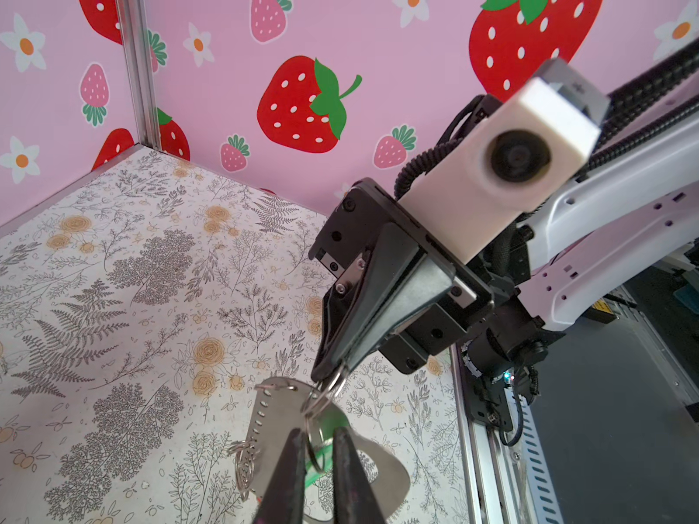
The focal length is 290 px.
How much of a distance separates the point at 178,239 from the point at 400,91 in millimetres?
473

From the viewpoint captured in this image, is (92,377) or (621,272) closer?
(92,377)

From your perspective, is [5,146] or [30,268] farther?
[5,146]

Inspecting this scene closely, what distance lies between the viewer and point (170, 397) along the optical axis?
1.060 ft

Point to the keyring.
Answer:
(312,439)

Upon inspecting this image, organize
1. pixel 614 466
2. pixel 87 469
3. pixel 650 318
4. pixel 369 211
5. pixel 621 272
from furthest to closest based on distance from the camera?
pixel 650 318, pixel 614 466, pixel 621 272, pixel 87 469, pixel 369 211

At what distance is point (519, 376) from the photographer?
0.529 metres

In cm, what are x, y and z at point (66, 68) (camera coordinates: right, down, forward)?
(-46.0, -29.4, 44.5)

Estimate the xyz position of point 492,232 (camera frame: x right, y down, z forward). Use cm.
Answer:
(7.1, -1.4, 15.8)

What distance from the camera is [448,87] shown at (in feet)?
1.823

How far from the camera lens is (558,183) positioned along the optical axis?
0.387 feet

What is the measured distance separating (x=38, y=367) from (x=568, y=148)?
19.19 inches

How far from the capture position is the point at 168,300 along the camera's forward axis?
0.401 meters

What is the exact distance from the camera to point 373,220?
6.57 inches

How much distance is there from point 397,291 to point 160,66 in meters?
0.722

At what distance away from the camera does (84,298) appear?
1.183ft

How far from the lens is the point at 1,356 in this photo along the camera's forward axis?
0.287 metres

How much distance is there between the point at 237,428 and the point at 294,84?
1.858 ft
